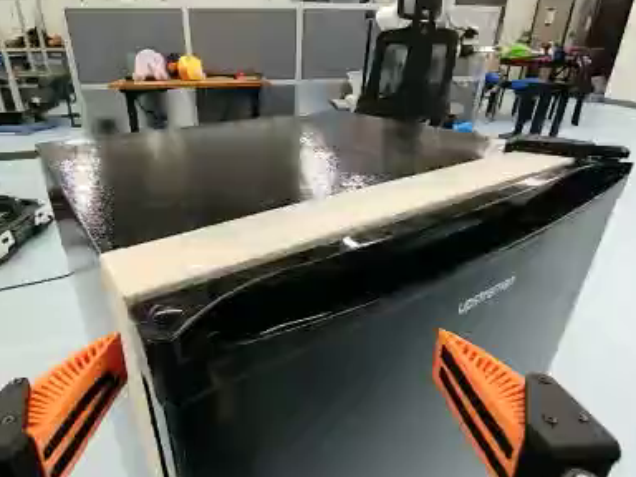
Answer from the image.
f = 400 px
[request] If you measured from the camera, would point <229, 138> or point <22, 174> be closer?
[reply] point <229, 138>
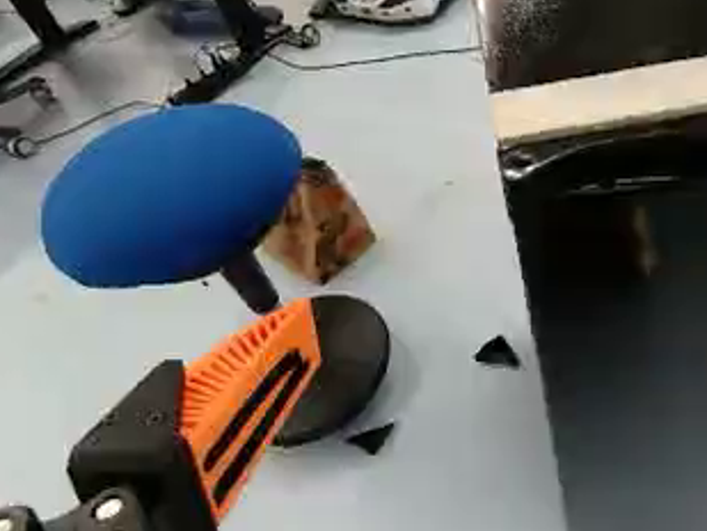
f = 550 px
[request] If you measured from the camera, would point <371, 113> or point <664, 454> be closer?
[reply] point <664, 454>
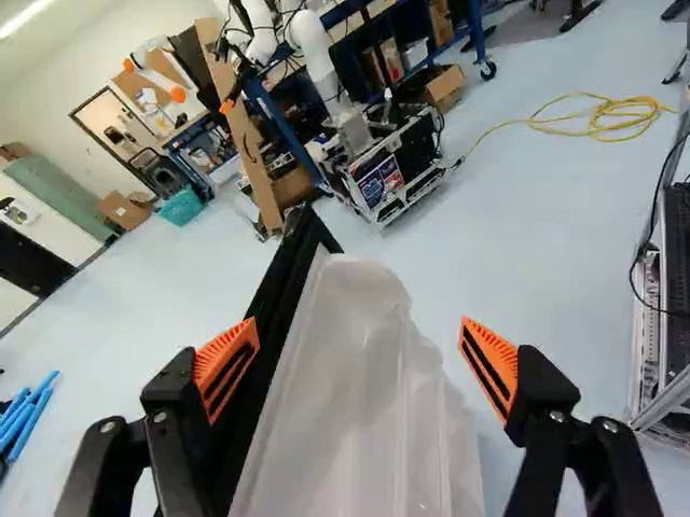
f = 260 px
[request] If you measured from the camera, would point <87, 407> or point <621, 469> be closer?
[reply] point <621, 469>
